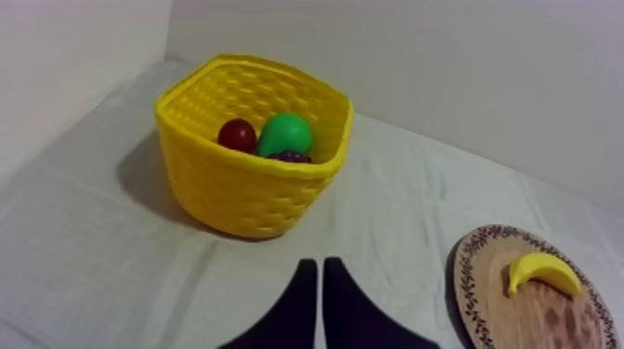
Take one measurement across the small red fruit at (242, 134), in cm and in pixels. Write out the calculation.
Physical size ≈ 4.5 cm
Opposite edges: (220, 130), (256, 138)
Size in the image = √((256 − 220)² + (138 − 130)²) = 37 px
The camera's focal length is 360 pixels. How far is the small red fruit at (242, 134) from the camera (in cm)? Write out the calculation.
Distance from the camera = focal length × physical size ÷ size in the image = 360 × 4.5 ÷ 37 = 43.8 cm
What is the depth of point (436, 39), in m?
0.567
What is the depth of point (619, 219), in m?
0.641
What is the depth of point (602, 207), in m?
0.665
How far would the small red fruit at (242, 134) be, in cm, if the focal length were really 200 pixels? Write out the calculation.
Distance from the camera = focal length × physical size ÷ size in the image = 200 × 4.5 ÷ 37 = 24.3 cm
